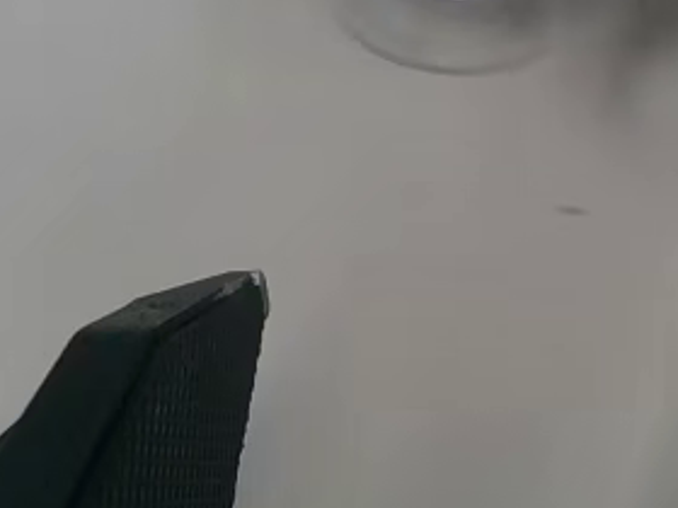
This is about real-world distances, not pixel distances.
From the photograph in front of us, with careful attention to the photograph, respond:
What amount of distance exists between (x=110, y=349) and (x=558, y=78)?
0.21 meters

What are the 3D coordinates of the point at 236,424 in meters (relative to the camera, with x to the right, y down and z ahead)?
(-0.010, 0.017, 0.096)

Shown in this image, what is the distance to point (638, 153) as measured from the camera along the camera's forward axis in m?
0.24

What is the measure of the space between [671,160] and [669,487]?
0.324 ft

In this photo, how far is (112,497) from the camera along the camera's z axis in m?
0.07

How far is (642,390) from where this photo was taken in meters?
0.19

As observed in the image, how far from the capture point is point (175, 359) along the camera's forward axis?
0.08 metres

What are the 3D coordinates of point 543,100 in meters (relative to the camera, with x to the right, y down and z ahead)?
(0.057, -0.043, 0.261)

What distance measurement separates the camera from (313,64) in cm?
27.1

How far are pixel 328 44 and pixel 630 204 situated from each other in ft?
0.33

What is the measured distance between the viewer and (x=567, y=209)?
0.23 m

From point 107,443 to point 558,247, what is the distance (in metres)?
0.17

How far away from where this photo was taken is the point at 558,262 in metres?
0.22

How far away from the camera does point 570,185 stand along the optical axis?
23.7 cm

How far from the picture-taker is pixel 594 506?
177 mm

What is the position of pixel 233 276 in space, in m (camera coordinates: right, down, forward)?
(-0.010, 0.002, 0.102)

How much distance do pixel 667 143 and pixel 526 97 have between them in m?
0.04
